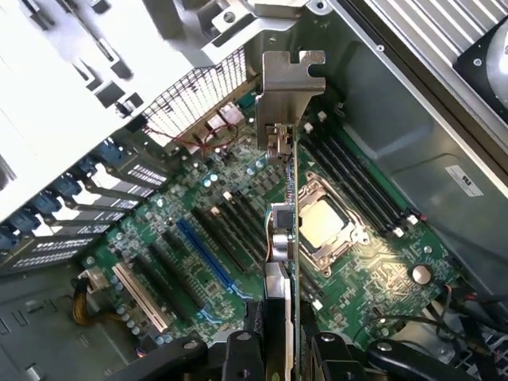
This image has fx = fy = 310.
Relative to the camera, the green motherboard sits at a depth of 0.336 m.
